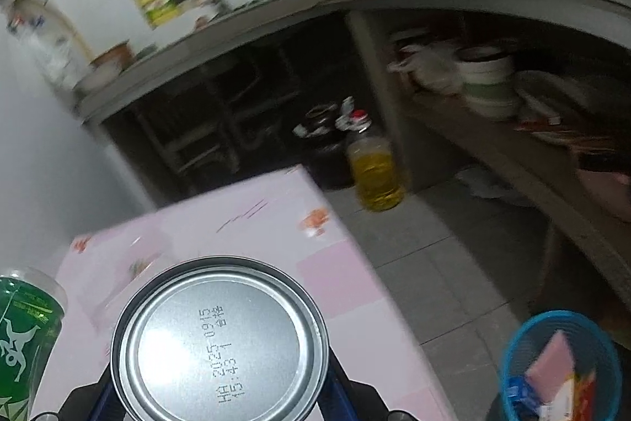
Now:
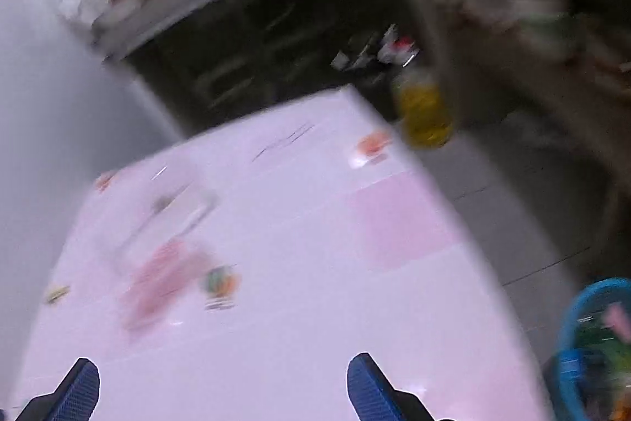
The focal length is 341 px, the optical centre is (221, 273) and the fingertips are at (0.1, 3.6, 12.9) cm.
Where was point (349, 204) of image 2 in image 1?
[299, 267]
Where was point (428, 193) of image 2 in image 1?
[362, 258]
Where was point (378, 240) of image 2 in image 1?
[319, 294]
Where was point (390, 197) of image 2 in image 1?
[332, 262]
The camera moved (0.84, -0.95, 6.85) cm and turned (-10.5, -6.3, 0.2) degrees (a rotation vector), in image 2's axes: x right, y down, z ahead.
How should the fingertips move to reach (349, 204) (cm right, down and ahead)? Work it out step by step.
Match in image 1: (299, 267)
Lens distortion: too large to triangulate
Estimated depth ≈ 28.1 cm
Right of the camera ≈ 11.3 cm
Down from the camera ≈ -6.1 cm
From the fingertips = (right, down, depth) − fingertips = (11.3, -6.1, 28.1) − (0.1, 3.6, 12.9) = (11.2, -9.7, 15.2) cm
Would closing now pinch that exact spot? no
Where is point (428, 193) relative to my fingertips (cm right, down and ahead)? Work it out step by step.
Match in image 1: (362, 258)
Lens distortion: too large to triangulate
Estimated depth ≈ 24.0 cm
Right of the camera ≈ 17.2 cm
Down from the camera ≈ -6.7 cm
From the fingertips = (right, down, depth) − fingertips = (17.2, -6.7, 24.0) − (0.1, 3.6, 12.9) = (17.1, -10.3, 11.1) cm
Would closing now pinch that exact spot? no
